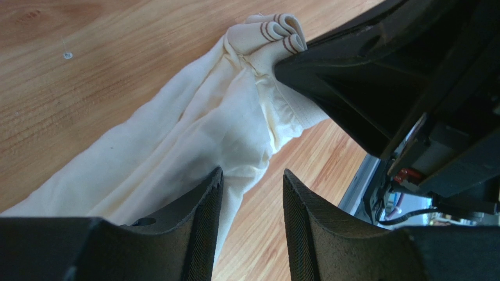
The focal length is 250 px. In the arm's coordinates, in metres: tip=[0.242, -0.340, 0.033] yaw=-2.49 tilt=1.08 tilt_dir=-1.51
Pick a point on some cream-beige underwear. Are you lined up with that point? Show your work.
Cream-beige underwear: pixel (193, 128)
Where the gripper would land, going straight down: (243, 173)
Error right in the picture ≈ -0.031 m
Error up in the picture ≈ 0.026 m
Picture right, in the arm's axes = (cos(yaw), sin(yaw)) = (cos(-2.49), sin(-2.49)) = (-0.795, -0.606)
Picture up, in the arm's axes = (-sin(yaw), cos(yaw)) = (0.606, -0.795)
Move = error right * picture right + error up * picture up = -0.031 * (-0.795, -0.606) + 0.026 * (0.606, -0.795) = (0.040, -0.002) m
Goal = tip + move = (0.242, -0.340) + (0.040, -0.002) = (0.282, -0.342) m
Length of the move = sqrt(0.040^2 + (-0.002)^2) = 0.040 m
Lined up (within 0.02 m)? 0.040 >= 0.02, so no
